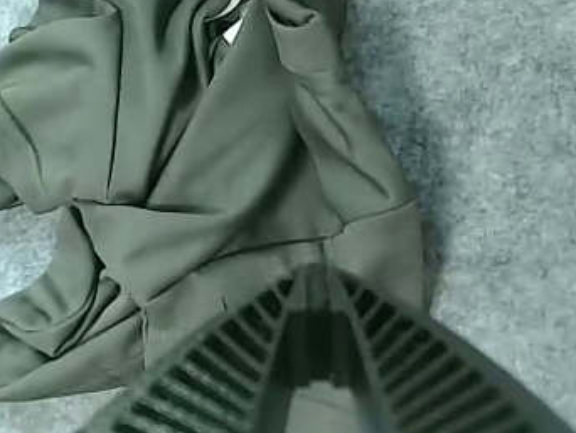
Estimate the distance that separates the crumpled olive shirt at (x=176, y=138) and pixel (x=305, y=138).
(A) 5 cm
(B) 3 cm
Answer: (A) 5 cm
how far away is pixel (x=334, y=405) from the camera in this shot
(A) 14 cm
(B) 139 cm
(C) 29 cm
(D) 64 cm
Answer: (C) 29 cm
What distance is the crumpled olive shirt at (x=176, y=138) from the camera at?
(A) 54 cm
(B) 98 cm
(C) 179 cm
(D) 29 cm
Answer: (D) 29 cm
Give an estimate of the distance between pixel (x=74, y=334) and pixel (x=256, y=29).
(A) 14 cm
(B) 68 cm
(C) 24 cm
(D) 40 cm
Answer: (A) 14 cm
How far does the camera sit from pixel (x=236, y=4)?
(A) 17 cm
(B) 30 cm
Answer: (B) 30 cm
